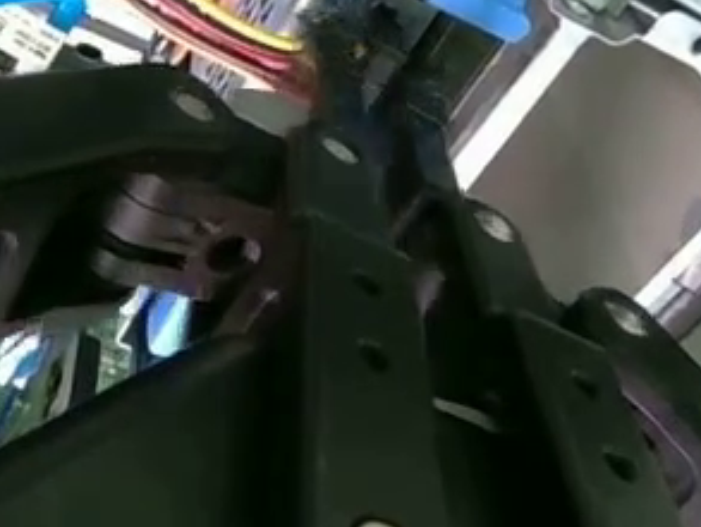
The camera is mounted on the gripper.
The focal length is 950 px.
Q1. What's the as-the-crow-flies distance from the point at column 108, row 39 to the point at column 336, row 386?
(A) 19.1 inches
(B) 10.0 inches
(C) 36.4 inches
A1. B

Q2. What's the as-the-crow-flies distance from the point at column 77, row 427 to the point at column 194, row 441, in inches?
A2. 0.4 inches

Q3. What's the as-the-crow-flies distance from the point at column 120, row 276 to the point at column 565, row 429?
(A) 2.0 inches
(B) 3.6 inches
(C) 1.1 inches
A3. A

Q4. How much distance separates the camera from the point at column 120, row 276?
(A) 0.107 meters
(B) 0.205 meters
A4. A

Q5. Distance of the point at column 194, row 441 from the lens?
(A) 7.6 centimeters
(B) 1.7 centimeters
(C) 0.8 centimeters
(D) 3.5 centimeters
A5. A

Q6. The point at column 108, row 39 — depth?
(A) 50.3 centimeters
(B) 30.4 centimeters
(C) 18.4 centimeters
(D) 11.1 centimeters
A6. B

